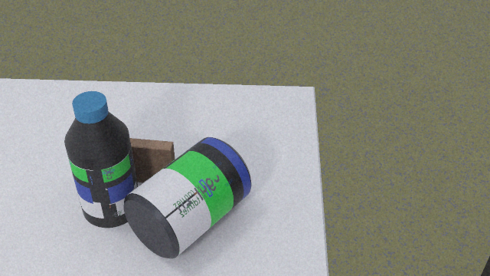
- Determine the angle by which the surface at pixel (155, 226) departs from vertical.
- About 0°
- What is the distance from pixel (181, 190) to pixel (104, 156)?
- About 8 cm
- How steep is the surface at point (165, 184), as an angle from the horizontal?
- About 3°
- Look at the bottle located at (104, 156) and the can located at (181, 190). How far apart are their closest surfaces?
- About 1 cm
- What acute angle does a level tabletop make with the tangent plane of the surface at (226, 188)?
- About 62°
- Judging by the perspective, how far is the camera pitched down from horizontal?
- About 43°
